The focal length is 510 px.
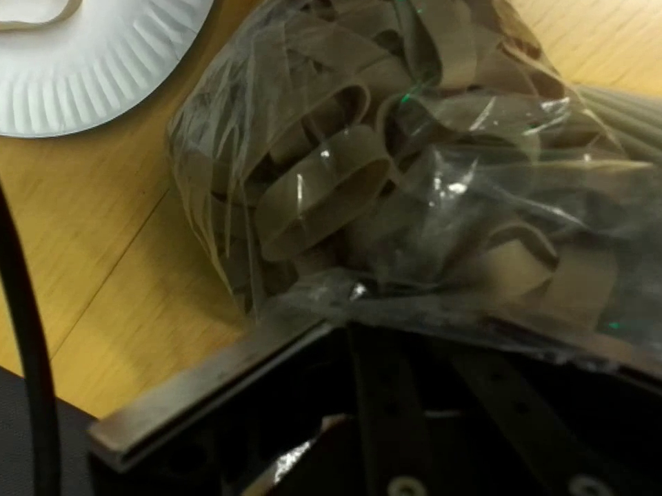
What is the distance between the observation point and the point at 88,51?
24.4 centimetres

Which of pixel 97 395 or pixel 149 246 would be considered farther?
pixel 97 395

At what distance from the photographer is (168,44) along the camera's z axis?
23.5cm

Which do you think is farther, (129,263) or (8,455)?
(8,455)

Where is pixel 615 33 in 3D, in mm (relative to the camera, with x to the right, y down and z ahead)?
(128, -98, 242)

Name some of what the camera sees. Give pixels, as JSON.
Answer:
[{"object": "bag", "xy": [331, 144]}]

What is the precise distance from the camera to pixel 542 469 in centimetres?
7.5

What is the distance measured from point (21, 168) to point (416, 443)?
29.0 cm

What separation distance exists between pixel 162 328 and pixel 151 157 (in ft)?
0.41

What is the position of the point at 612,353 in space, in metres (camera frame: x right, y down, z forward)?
(0.057, 0.022, 0.109)

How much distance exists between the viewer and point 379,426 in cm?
8.3

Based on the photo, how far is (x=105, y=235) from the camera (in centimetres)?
30.4

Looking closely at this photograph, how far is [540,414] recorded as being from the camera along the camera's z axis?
87mm

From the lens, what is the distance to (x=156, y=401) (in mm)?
93

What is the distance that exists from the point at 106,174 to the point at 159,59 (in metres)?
0.08

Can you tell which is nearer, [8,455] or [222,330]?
[222,330]

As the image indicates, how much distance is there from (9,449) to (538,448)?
0.42 metres

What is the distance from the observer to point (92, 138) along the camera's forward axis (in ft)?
0.89
